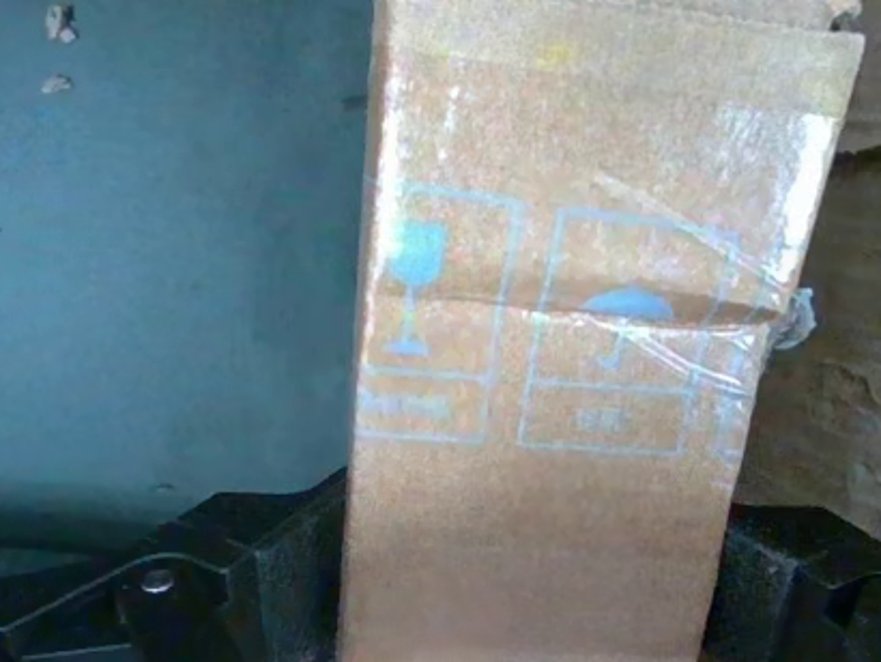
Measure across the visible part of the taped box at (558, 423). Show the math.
Physical span ≈ 5.1 cm
Edges: (357, 392), (739, 452)
Apparent span = √((739 - 357)² + (452 - 392)²) = 387 px
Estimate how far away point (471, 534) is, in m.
0.127
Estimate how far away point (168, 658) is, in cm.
9.6
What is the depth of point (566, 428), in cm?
12.3
